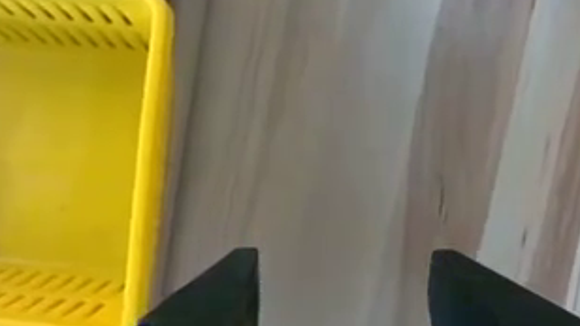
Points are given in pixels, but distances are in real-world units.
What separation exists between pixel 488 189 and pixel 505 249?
0.029 m

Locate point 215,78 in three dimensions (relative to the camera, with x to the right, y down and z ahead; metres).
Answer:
(-0.036, -0.041, 0.302)

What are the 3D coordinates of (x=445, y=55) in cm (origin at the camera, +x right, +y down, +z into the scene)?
(7.5, -5.1, 29.3)

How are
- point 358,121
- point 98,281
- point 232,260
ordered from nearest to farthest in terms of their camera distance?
1. point 232,260
2. point 98,281
3. point 358,121

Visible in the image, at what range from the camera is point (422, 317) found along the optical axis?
0.939 ft

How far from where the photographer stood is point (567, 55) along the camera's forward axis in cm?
28.8

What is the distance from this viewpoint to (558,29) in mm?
289

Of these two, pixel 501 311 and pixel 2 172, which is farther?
pixel 2 172

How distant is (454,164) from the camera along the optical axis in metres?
0.289

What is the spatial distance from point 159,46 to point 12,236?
13.6 cm

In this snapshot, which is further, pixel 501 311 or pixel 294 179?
pixel 294 179

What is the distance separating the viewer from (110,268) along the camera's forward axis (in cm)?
27.6

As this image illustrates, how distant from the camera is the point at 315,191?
294mm

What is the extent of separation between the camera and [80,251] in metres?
0.277

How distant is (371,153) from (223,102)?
77 millimetres

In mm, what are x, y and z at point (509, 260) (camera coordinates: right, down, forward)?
(103, 46, 284)

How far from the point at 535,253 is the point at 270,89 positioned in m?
0.148

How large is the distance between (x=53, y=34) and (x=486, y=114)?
0.201 meters

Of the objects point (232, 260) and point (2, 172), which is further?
point (2, 172)

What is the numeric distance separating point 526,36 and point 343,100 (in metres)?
0.092

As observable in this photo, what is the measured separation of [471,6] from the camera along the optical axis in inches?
11.55

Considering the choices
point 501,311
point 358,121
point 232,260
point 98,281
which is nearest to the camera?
point 501,311

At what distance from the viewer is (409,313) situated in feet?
0.941
